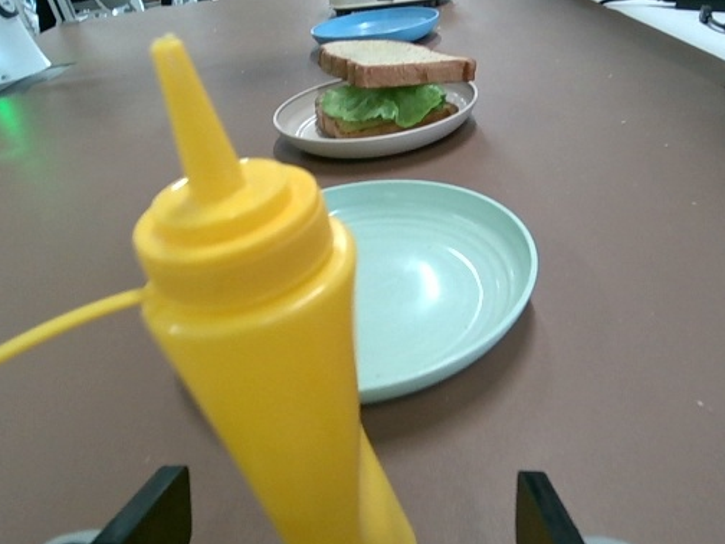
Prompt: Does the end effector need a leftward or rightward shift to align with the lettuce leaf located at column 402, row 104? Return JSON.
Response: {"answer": "right"}

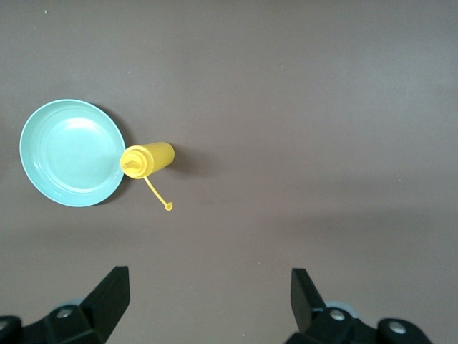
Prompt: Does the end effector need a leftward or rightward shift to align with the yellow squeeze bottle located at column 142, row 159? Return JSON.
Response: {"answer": "left"}

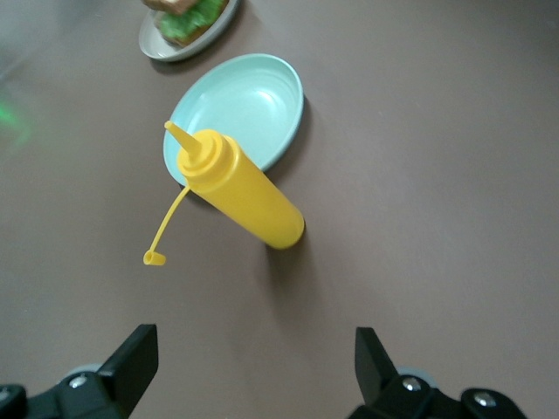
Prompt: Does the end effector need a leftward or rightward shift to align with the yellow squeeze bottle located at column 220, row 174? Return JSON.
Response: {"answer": "left"}

